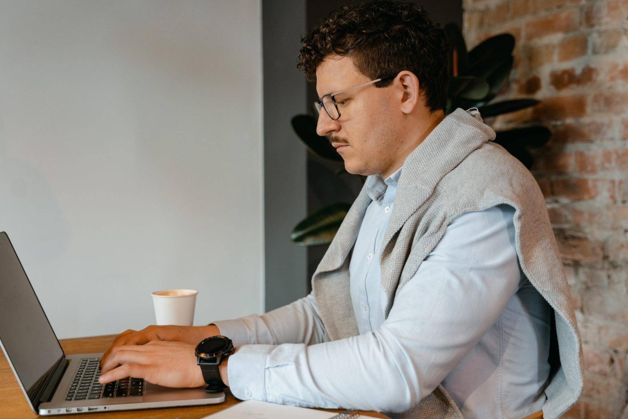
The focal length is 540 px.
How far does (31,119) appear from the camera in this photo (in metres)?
2.05

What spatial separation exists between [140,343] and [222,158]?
1.39 metres

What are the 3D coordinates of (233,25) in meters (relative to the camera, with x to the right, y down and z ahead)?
(-0.36, -0.81, 2.40)

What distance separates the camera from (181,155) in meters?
2.30

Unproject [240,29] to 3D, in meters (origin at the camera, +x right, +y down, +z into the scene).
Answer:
(-0.32, -0.79, 2.41)

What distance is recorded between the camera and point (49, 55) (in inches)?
81.9

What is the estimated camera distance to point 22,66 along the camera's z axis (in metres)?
2.04

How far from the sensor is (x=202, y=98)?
2341 millimetres

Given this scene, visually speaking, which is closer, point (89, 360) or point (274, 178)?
point (89, 360)

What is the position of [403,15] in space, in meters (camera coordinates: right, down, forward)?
(0.20, -0.43, 1.20)

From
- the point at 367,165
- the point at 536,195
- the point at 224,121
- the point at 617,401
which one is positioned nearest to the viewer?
the point at 536,195

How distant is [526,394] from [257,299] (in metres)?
1.58

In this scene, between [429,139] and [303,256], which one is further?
[303,256]

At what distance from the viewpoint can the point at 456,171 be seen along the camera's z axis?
40.3 inches

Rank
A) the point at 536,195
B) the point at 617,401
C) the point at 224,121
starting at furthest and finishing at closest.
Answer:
the point at 224,121 → the point at 617,401 → the point at 536,195

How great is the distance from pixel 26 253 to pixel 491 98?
1825 mm

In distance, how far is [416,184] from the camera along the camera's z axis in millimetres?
1051

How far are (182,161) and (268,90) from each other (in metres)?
0.49

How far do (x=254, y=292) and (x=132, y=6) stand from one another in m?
1.31

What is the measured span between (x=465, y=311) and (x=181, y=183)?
1653mm

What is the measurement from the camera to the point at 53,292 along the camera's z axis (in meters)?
2.11

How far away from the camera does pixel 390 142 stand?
4.01 feet

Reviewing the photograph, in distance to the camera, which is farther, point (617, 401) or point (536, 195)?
point (617, 401)
